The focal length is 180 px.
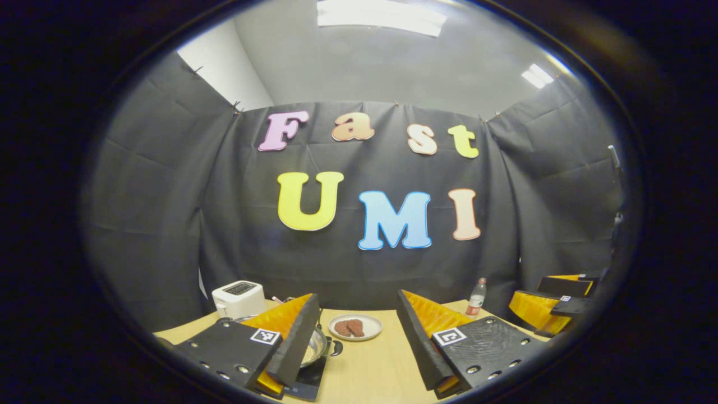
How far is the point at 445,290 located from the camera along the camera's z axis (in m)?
0.787

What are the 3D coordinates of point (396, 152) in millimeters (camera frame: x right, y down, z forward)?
(225, -347, 1000)

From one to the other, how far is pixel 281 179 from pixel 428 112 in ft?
3.857

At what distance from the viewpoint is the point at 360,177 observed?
0.948 m

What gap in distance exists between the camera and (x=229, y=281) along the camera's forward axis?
74.2 cm

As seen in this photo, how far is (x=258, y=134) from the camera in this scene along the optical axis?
3.294ft

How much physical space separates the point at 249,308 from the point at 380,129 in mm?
1262

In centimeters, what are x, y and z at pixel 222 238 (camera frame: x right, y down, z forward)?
(-77.0, 21.8, 78.9)

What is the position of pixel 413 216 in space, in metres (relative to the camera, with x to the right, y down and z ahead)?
(0.286, 0.068, 0.901)

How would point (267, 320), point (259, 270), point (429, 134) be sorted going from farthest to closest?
point (429, 134), point (259, 270), point (267, 320)

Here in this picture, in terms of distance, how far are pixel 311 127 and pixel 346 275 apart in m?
1.026

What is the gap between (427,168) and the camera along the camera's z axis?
98.1 cm

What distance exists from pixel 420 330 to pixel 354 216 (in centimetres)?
82.2

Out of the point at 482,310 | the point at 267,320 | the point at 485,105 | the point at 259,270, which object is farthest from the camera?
the point at 485,105

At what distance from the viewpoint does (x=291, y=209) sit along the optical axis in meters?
0.875

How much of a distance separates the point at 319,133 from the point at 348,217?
626 millimetres

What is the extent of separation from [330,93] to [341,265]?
255.5 cm

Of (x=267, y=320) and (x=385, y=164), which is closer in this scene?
(x=267, y=320)

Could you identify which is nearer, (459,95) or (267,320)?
(267,320)

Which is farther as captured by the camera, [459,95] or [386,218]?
[459,95]

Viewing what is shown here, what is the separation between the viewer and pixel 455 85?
65.96 inches

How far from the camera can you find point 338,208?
0.903 meters

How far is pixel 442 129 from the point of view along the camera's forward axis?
3.541ft
